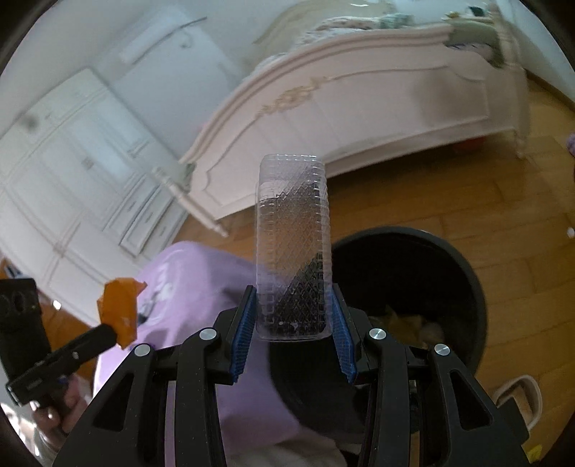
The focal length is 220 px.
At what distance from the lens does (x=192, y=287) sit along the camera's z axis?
284 millimetres

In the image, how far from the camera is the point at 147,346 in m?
0.067

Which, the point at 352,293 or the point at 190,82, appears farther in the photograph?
the point at 190,82

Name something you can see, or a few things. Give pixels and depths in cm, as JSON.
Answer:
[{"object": "black bin", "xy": [463, 287], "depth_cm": 19.0}]

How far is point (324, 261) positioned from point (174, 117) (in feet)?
9.996

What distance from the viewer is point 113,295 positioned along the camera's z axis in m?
0.120

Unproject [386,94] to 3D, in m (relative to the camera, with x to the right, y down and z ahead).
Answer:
(0.354, -0.524, 0.620)

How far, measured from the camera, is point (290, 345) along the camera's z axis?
300 millimetres

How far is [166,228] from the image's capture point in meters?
2.263

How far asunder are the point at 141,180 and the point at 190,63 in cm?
166.0

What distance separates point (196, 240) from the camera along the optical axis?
187.1 centimetres

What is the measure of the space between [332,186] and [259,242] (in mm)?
1136

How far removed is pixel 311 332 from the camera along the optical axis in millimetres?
106

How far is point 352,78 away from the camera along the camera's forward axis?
23.90 inches

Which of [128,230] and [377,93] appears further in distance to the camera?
[128,230]

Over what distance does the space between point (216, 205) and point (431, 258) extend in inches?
51.31

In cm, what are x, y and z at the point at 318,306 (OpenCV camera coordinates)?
(1.6, 3.5, 11.0)
